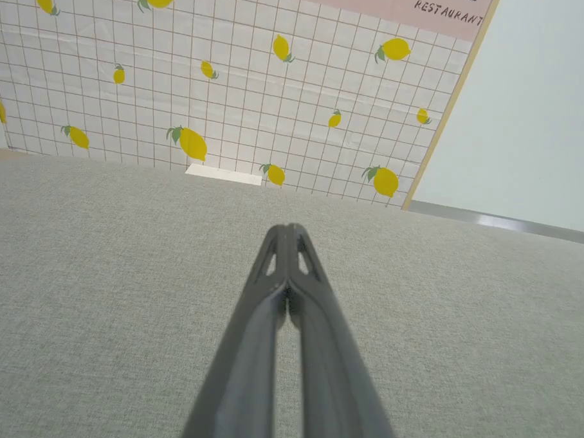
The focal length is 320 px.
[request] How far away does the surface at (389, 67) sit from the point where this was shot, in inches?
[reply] 31.6 in
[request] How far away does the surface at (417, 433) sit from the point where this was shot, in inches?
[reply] 7.7 in
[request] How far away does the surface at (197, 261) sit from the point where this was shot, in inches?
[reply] 10.9 in
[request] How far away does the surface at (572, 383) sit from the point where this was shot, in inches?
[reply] 9.9 in
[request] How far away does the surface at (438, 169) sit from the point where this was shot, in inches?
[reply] 44.8 in
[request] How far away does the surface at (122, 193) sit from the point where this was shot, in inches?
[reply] 13.7 in
